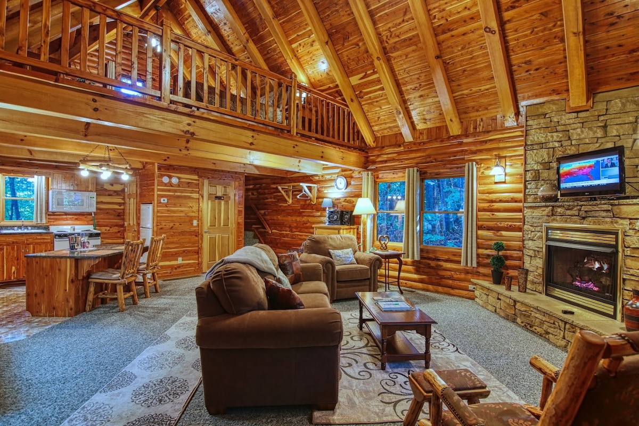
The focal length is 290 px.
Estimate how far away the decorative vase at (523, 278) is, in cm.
402.3
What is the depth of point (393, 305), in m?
2.885
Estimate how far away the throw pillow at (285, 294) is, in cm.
226.6
